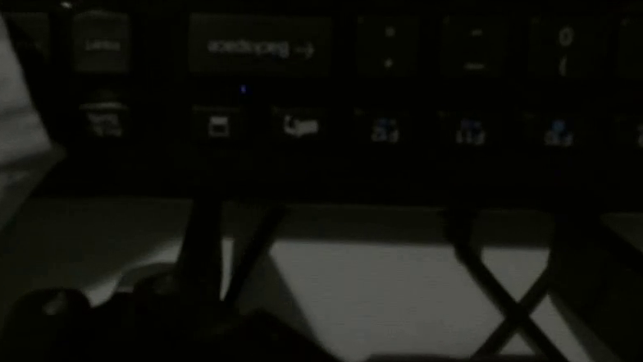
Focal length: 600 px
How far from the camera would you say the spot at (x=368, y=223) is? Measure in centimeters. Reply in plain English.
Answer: Looking through the camera, the spot at (x=368, y=223) is about 16.0 cm away.
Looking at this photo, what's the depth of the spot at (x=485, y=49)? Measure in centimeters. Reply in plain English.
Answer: Along the camera's viewing axis, the spot at (x=485, y=49) is 13.9 cm out.
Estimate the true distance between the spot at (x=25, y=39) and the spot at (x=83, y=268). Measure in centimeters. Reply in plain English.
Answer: The vector from the spot at (x=25, y=39) to the spot at (x=83, y=268) has a length of 6.1 cm.
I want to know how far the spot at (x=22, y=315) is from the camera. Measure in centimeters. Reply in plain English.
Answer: The estimated depth of the spot at (x=22, y=315) from the camera is 10.1 cm.
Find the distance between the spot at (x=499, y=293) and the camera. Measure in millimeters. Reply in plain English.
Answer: The spot at (x=499, y=293) has a depth from the camera of 163 mm.
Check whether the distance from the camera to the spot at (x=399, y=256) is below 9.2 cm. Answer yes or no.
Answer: no
